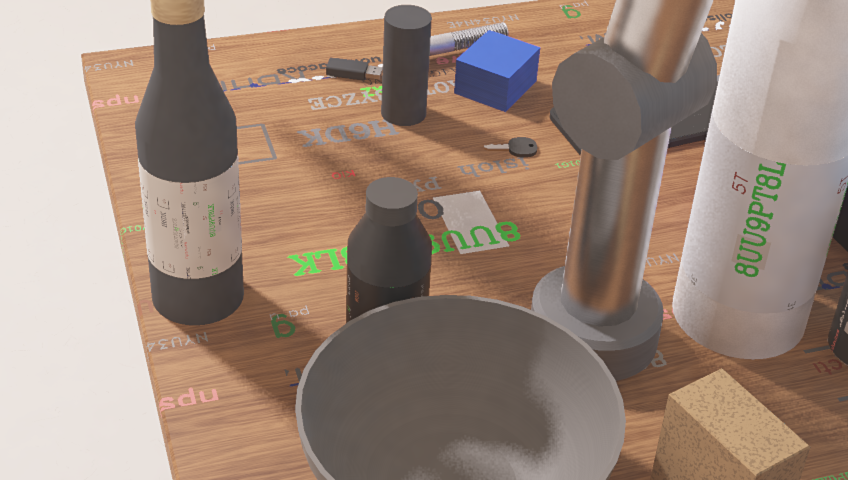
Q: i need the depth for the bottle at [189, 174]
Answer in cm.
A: 85.2
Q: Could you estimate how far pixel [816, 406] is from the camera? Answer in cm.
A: 89.9
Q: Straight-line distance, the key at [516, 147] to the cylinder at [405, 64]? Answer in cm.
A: 10.4
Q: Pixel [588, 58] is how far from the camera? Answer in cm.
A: 77.8
